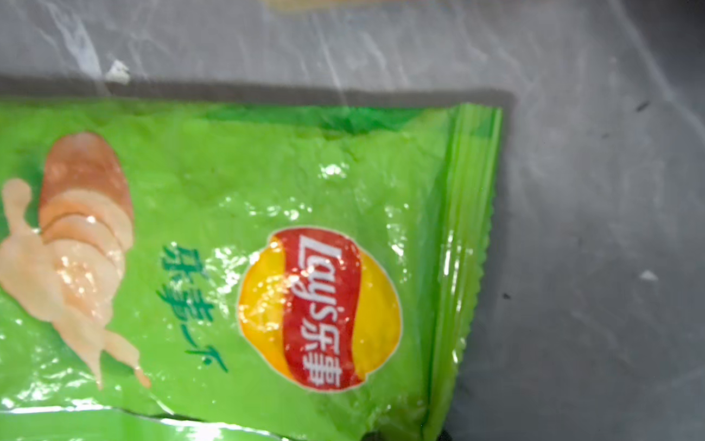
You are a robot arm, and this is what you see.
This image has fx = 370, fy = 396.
Camera-to-spot at [298, 12] range?
87 mm
What's the camera's distance to the spot at [21, 291]?
109 mm
I'd like the distance from the camera to the spot at [217, 1].
93 mm
Looking at this photo, what's the depth of the spot at [357, 131]?
81 mm
Tell me the distance from the viewpoint to the spot at [173, 191].
93 mm
